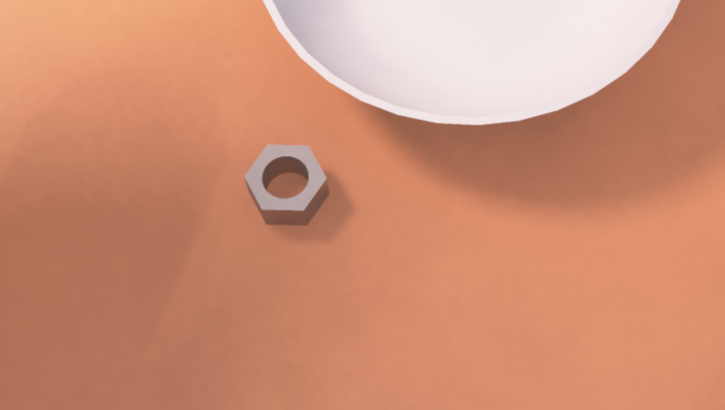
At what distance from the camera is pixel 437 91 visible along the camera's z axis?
56.1 cm

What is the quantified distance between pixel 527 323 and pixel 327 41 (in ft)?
0.416

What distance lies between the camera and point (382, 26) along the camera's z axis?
1.906 ft

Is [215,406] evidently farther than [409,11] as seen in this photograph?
No

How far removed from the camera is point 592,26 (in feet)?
1.870

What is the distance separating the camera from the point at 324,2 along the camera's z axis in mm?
576

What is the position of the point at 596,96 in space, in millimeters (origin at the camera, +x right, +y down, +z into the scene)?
(86, -40, 568)

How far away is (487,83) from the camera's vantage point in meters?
0.566

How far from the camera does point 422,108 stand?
1.785 feet

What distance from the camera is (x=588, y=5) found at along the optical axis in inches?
22.73

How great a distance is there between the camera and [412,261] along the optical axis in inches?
21.45

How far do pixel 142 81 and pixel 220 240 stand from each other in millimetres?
74

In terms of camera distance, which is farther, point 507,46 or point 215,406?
point 507,46

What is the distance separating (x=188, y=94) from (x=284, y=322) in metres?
0.100

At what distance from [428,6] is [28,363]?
0.199 m

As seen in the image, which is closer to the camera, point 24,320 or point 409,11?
point 24,320

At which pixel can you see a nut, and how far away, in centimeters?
(277,166), 55.5 centimeters

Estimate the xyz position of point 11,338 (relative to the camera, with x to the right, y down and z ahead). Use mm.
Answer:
(-124, 47, 541)
